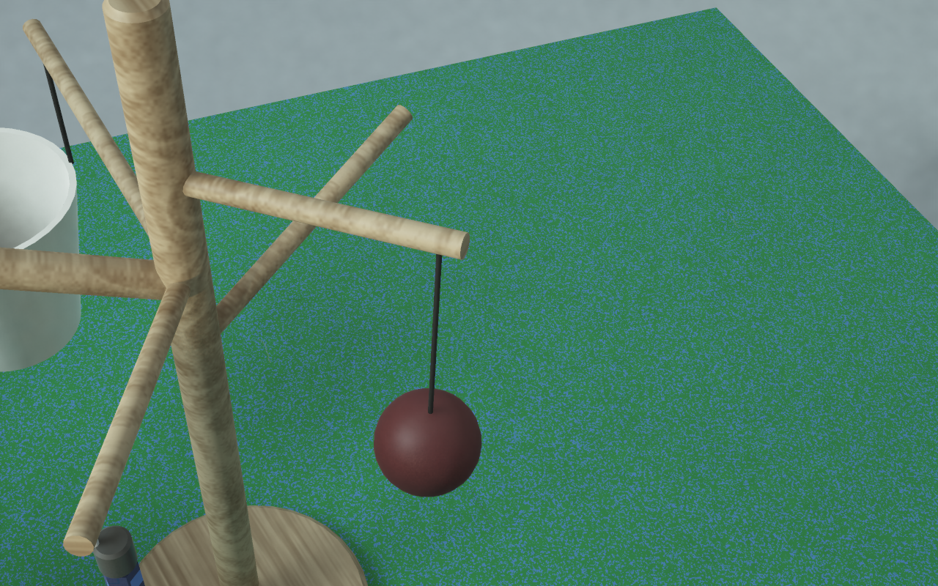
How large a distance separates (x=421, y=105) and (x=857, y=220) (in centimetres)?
33.7

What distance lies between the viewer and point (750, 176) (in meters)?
0.859

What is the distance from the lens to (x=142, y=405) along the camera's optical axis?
1.129 feet

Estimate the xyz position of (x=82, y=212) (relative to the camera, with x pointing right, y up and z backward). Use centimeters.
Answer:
(-26.6, 5.5, -79.2)

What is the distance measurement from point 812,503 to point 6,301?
1.472ft

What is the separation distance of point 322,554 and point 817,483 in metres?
0.291

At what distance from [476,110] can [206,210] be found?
0.227m

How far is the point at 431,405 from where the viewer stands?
1.326ft

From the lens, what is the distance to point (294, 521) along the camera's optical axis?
62.1 centimetres

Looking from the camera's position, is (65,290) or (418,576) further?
(418,576)

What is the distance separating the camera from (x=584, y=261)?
0.788m

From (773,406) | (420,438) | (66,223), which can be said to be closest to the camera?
(420,438)

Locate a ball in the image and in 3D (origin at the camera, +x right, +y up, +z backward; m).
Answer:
[427, 443], at (-0.015, -0.053, -0.404)

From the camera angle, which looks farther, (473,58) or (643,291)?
(473,58)

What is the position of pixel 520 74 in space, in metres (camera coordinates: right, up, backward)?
(0.042, 0.177, -0.929)

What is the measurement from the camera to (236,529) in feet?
1.680

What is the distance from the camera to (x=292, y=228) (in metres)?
0.444

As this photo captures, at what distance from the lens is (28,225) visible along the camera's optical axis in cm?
54.6
